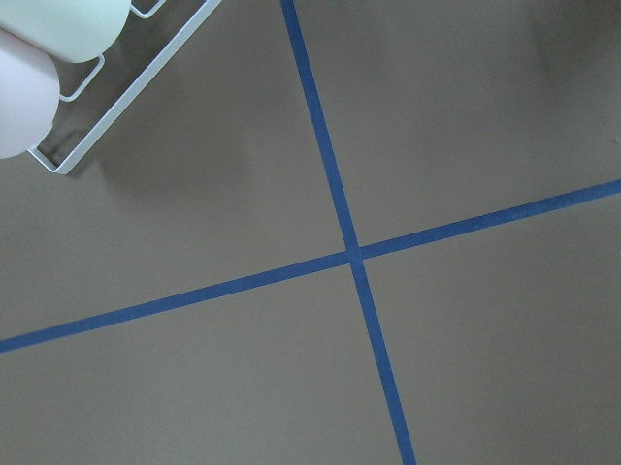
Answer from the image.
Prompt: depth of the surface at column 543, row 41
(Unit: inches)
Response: Estimated at 13.1 inches.

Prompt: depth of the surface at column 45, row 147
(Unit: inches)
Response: Estimated at 14.2 inches.

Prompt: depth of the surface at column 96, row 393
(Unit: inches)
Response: Estimated at 14.1 inches.

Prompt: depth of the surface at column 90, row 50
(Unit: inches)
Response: Estimated at 10.6 inches.

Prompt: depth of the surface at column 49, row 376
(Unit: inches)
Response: Estimated at 14.2 inches.

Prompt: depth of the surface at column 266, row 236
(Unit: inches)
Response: Estimated at 13.7 inches.

